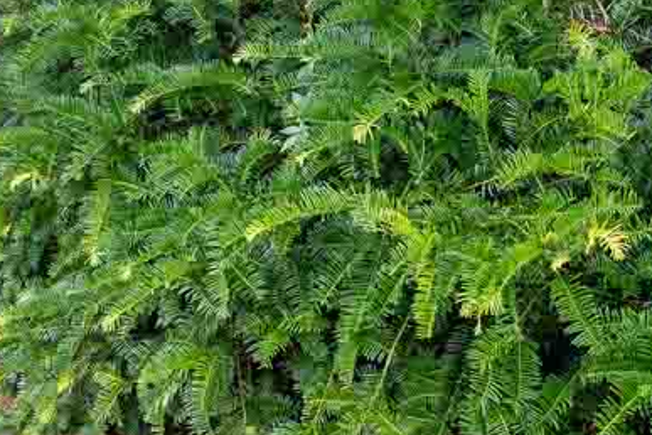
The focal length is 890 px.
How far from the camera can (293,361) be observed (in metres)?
1.89

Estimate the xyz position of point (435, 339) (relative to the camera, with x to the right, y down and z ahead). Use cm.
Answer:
(22, 24, 177)

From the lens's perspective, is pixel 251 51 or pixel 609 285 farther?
pixel 251 51

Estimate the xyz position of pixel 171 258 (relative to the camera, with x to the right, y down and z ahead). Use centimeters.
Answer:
(-31, 8, 180)

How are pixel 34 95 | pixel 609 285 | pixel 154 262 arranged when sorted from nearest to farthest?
1. pixel 609 285
2. pixel 154 262
3. pixel 34 95

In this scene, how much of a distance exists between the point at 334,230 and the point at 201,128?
17.3 inches

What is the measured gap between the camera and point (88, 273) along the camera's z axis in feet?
7.02

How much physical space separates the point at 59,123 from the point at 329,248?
32.1 inches

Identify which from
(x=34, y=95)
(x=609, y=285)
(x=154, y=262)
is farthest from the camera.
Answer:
(x=34, y=95)

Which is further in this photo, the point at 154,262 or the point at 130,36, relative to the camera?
the point at 130,36

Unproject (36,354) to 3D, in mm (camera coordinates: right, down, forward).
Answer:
(-716, 336, 2251)

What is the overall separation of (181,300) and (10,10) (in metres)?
1.18

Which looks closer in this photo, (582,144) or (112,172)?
(582,144)

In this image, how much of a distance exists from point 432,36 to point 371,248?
53 cm

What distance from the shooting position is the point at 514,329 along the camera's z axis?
1.51 m

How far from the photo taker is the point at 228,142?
210cm

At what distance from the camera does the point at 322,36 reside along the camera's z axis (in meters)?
1.86

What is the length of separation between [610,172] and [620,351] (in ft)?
1.02

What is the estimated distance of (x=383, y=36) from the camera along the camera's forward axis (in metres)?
1.79

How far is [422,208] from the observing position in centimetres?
169

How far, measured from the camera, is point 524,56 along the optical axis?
186 cm

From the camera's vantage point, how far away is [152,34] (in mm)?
2341

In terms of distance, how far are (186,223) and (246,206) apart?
4.9 inches
